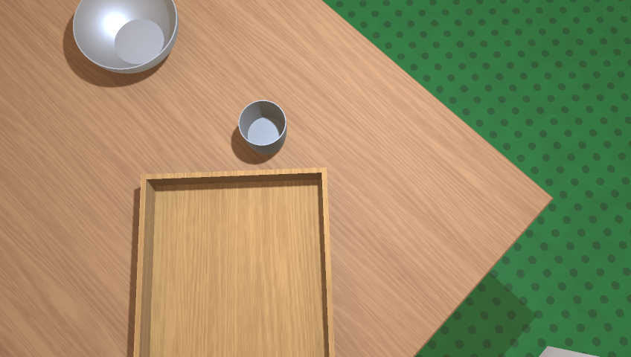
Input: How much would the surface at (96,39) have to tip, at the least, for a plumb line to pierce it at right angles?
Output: ~51°
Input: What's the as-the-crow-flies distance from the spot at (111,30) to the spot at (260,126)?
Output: ~22.4 centimetres
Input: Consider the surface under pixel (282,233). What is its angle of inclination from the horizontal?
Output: ~0°
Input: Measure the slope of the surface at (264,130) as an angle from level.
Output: ~0°
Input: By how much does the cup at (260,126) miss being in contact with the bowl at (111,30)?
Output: ~11.5 centimetres
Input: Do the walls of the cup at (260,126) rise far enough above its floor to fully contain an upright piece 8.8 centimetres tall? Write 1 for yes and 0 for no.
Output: 0
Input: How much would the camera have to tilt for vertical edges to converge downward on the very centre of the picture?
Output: ~13°
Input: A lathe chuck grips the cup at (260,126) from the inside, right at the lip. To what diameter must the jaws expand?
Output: ~5.0 centimetres
